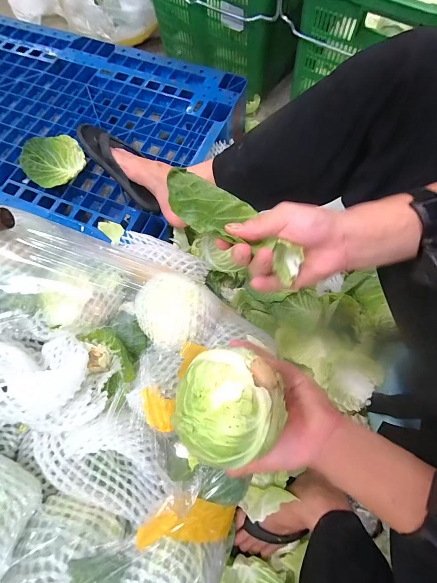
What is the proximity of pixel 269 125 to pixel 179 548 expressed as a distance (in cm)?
61.1

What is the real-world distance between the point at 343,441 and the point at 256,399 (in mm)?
105

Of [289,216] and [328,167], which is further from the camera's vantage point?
[328,167]

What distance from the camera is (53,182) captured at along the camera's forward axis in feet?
2.182

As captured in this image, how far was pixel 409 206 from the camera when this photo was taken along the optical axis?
0.277 meters

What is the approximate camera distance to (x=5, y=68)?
0.852m

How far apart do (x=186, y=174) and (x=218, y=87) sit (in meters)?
0.670

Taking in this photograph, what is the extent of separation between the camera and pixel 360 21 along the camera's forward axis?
57.4cm

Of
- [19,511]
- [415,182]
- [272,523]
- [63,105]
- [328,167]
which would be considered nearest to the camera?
[19,511]

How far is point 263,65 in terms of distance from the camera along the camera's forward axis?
84.9 cm

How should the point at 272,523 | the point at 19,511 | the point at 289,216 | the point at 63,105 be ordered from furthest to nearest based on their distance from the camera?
1. the point at 63,105
2. the point at 272,523
3. the point at 19,511
4. the point at 289,216

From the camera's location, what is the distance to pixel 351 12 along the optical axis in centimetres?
58.6

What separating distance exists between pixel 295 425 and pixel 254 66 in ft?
3.219

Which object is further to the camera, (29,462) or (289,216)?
(29,462)

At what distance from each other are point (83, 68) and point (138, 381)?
3.030 feet

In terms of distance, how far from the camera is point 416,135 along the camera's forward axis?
0.350 meters

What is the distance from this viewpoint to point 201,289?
47.1 cm

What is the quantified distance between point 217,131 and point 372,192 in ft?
1.562

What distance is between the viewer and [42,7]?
1121 mm

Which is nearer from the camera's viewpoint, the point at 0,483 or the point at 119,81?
the point at 0,483

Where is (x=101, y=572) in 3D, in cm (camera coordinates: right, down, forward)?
(-13.5, 32.5, 32.7)

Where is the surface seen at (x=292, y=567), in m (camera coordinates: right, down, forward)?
(0.134, 0.502, 0.515)

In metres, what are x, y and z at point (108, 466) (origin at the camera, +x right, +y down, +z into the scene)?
(-0.151, 0.241, 0.389)
